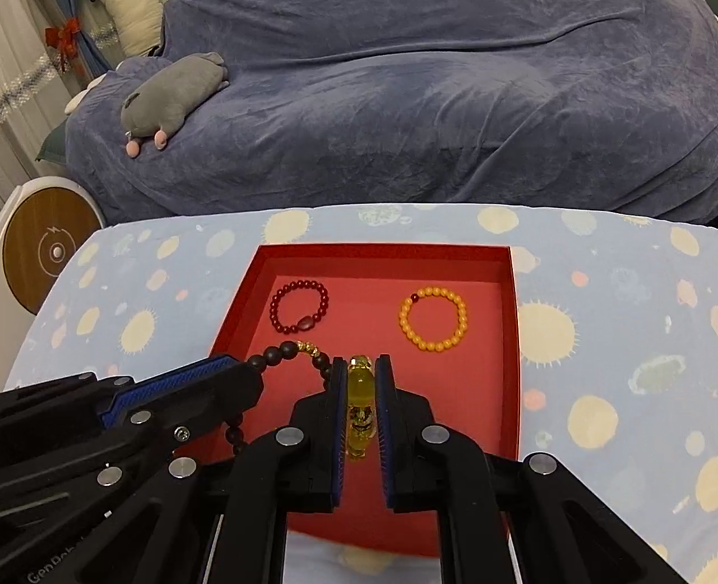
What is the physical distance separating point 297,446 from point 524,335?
0.25 meters

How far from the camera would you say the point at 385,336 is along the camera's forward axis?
0.30 m

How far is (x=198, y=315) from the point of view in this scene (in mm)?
364

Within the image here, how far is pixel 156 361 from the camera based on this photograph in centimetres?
33.8

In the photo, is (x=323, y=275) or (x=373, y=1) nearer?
(x=323, y=275)

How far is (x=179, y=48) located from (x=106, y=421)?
1.62m

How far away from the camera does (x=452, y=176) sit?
0.77 meters

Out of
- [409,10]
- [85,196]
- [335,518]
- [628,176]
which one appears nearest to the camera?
[335,518]

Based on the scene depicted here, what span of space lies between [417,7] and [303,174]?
655 millimetres

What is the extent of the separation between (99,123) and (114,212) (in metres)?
0.34

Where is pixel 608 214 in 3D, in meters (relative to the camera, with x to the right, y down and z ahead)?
(0.300, -0.092, 0.332)

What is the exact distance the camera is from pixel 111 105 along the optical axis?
87.5cm

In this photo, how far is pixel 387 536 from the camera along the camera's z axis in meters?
0.20

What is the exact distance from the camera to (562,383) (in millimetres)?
242

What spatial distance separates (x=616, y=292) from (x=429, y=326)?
19.5 cm

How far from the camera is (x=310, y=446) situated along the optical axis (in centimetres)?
7.9

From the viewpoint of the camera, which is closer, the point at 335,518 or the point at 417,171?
the point at 335,518

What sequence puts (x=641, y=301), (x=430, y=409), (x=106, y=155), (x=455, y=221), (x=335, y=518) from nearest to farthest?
(x=430, y=409)
(x=335, y=518)
(x=641, y=301)
(x=455, y=221)
(x=106, y=155)

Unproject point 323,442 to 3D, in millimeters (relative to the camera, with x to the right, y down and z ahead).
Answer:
(-9, 37, 80)

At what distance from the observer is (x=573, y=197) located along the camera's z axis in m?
0.71

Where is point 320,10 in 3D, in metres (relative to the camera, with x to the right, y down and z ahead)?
(-0.125, -0.906, 0.849)

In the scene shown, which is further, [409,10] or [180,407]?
[409,10]

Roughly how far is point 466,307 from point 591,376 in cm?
13.1
